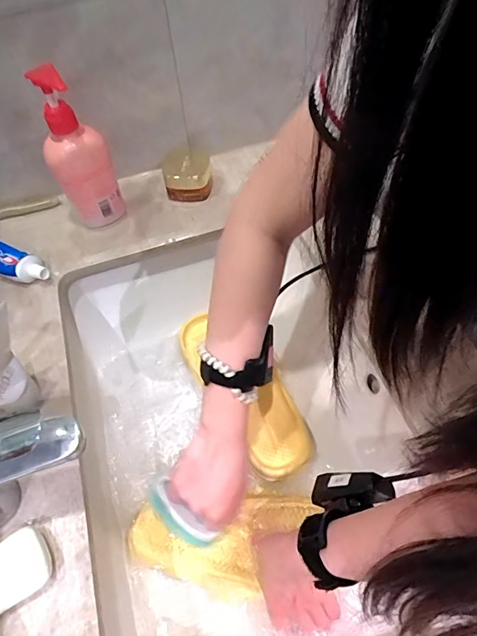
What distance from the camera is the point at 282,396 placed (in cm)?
54.2

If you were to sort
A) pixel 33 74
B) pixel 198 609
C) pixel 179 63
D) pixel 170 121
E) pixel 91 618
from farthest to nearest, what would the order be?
1. pixel 170 121
2. pixel 179 63
3. pixel 198 609
4. pixel 33 74
5. pixel 91 618

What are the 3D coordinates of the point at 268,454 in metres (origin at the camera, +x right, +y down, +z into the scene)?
(0.038, 0.169, 0.503)

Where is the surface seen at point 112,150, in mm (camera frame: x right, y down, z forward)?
(-164, -219, 528)

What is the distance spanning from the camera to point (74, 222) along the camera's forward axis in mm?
573

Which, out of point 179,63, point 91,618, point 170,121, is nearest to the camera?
point 91,618

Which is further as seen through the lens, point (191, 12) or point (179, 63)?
point (179, 63)

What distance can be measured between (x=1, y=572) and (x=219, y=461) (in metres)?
0.202

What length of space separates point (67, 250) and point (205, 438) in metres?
0.306

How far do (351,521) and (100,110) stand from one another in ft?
1.622

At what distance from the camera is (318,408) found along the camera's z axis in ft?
1.713

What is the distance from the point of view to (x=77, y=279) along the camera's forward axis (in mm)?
530

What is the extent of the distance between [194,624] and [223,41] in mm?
674

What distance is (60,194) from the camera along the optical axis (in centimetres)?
60.2

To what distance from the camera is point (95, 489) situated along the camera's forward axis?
0.490 meters

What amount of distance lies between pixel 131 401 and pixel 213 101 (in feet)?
1.395

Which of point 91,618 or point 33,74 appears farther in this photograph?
point 33,74

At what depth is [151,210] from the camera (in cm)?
54.6

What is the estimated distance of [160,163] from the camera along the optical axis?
1.945 feet

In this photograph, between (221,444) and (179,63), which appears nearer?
(221,444)

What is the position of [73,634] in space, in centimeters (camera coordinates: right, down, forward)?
(-12.6, 24.2, 31.0)

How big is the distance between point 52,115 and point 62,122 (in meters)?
0.019

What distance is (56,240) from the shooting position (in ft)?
1.766
